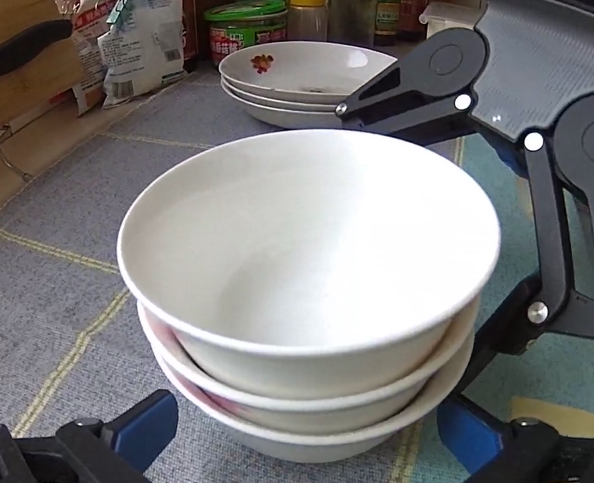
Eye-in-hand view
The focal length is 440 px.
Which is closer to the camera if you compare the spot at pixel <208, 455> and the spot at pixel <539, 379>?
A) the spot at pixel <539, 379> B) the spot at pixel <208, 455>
B)
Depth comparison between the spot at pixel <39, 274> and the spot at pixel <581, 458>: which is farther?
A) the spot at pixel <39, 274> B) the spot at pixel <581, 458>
A)
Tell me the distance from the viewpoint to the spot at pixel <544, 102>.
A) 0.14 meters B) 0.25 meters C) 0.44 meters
A)
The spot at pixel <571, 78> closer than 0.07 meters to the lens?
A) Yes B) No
B)
